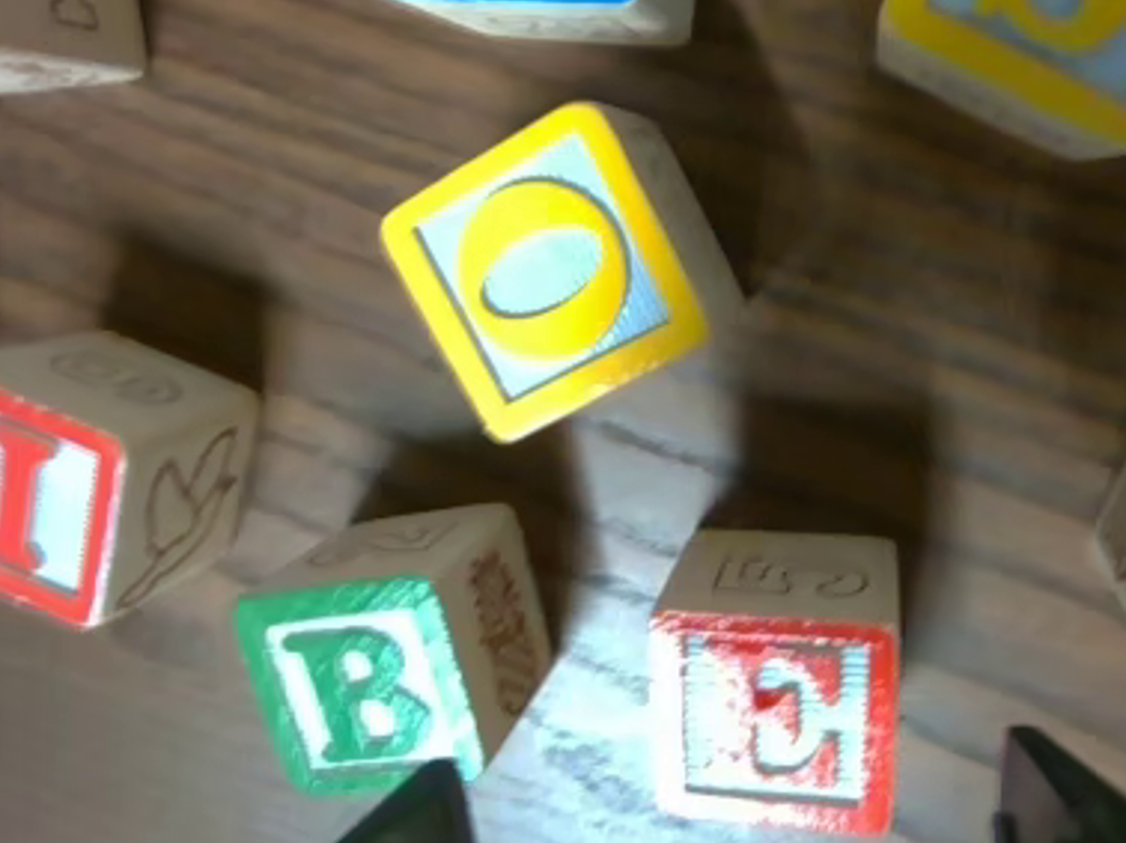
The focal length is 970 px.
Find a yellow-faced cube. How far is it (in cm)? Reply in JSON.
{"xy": [1050, 34], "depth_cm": 9.3}
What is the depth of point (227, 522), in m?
0.155
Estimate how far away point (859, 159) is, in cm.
12.7
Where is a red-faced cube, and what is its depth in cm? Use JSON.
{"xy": [81, 451], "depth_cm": 12.4}
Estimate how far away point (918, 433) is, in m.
0.136
